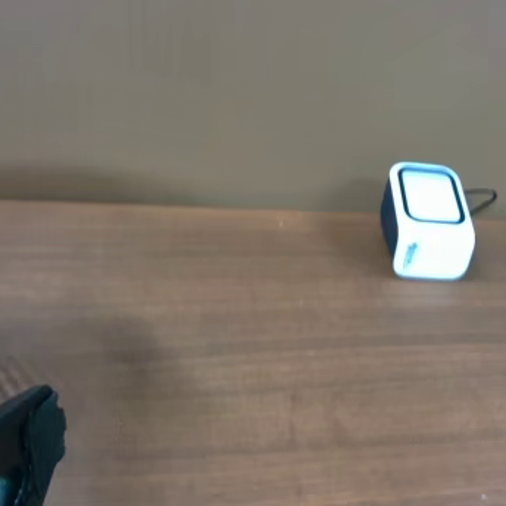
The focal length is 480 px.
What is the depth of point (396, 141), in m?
0.607
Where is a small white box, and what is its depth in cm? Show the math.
Position in the image: (425, 212)
Edges: (428, 164), (428, 278)
Span in pixels = 278 - 164 = 114 px
Real span ≈ 13.9 cm
Distance = focal length * real span / span in pixels = 480 * 13.9 / 114 = 58.5 cm
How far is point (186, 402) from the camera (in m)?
0.382
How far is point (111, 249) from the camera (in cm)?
52.0
